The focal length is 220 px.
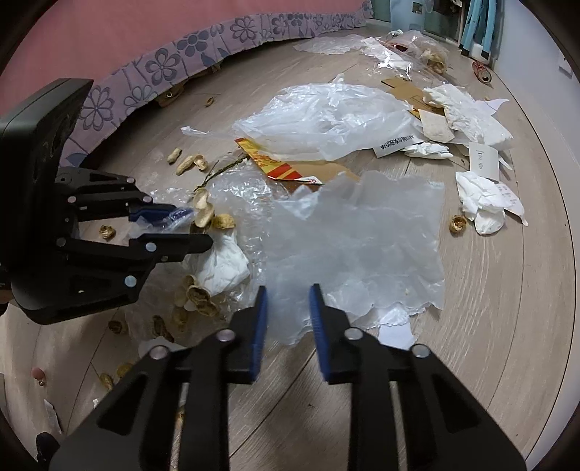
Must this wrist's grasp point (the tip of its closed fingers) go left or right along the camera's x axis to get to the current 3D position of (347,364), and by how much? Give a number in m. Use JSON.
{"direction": "right", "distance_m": 0.020}

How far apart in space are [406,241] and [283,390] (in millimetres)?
138

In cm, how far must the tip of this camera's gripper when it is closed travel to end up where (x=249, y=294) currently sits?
3.6

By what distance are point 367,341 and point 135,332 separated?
193 millimetres

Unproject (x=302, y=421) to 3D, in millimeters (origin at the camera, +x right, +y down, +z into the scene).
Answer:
(10, 126, 116)

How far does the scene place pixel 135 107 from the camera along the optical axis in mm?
289

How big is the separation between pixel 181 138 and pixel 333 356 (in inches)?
14.00

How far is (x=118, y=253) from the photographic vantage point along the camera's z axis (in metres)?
0.090

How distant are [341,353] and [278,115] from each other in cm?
26.3

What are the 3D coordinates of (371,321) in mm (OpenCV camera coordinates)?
(59, 57, 140)

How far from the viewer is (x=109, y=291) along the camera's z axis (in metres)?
0.084

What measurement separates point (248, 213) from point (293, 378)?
130 mm

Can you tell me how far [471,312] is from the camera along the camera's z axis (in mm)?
128

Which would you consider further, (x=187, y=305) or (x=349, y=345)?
(x=187, y=305)

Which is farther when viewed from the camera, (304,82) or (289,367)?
(304,82)

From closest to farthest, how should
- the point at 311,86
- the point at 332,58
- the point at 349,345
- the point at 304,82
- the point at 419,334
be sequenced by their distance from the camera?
1. the point at 349,345
2. the point at 419,334
3. the point at 311,86
4. the point at 304,82
5. the point at 332,58

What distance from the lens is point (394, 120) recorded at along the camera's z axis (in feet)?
0.645

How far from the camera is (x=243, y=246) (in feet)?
0.532

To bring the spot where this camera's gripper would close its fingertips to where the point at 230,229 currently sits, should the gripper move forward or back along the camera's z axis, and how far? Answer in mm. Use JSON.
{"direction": "forward", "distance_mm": 34}

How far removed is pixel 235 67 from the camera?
429 mm

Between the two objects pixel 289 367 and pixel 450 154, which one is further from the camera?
pixel 450 154

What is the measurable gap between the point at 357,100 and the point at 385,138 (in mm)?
60

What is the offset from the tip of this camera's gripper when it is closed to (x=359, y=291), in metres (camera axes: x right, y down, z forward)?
(0.048, -0.001, 0.014)

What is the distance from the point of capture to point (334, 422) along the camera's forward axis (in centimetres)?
11.3

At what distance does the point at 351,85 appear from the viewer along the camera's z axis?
0.223 meters

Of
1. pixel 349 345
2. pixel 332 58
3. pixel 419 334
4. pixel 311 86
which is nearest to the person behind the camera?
pixel 349 345

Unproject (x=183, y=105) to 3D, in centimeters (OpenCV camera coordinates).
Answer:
(-21.2, -27.6, 35.5)
